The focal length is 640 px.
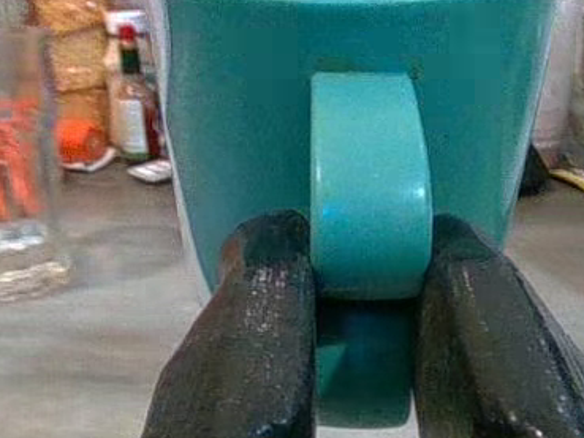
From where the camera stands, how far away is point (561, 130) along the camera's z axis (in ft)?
1.72

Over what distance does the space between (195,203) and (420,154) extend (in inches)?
2.35

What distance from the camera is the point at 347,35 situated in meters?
0.09

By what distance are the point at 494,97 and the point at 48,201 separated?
31.7 centimetres

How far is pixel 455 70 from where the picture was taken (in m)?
0.10

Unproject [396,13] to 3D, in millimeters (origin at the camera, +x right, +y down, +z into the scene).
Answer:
(15, -29, 90)

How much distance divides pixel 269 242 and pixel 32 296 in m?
0.33

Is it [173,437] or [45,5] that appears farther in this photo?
[45,5]

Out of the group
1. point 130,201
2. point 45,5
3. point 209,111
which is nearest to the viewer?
point 209,111

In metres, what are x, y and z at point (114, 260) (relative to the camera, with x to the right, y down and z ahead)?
(-0.115, 0.027, 0.419)

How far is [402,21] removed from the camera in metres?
0.09

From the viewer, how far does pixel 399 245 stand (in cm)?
7.7

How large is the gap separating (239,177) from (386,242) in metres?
0.04

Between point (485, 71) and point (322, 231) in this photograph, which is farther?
point (485, 71)

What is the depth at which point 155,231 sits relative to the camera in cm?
46.0

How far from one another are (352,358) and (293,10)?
49mm

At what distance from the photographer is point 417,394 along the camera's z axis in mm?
85

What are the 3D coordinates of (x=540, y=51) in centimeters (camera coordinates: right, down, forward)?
(4.3, -2.9, 11.2)

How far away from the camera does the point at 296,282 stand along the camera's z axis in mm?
76

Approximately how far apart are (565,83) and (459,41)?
46.8 centimetres

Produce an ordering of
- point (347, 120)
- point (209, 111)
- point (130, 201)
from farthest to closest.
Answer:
point (130, 201), point (209, 111), point (347, 120)

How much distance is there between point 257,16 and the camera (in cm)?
9.3
